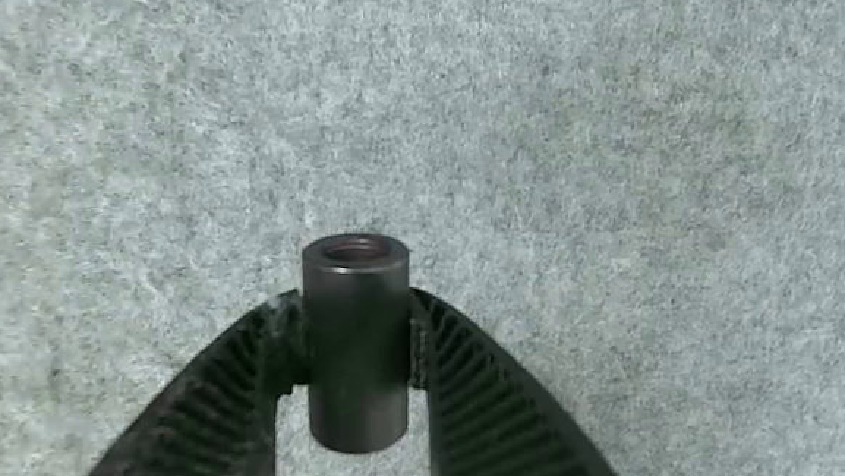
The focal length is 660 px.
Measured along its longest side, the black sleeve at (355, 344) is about 4.4 cm.
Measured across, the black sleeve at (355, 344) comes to 2.1 cm.
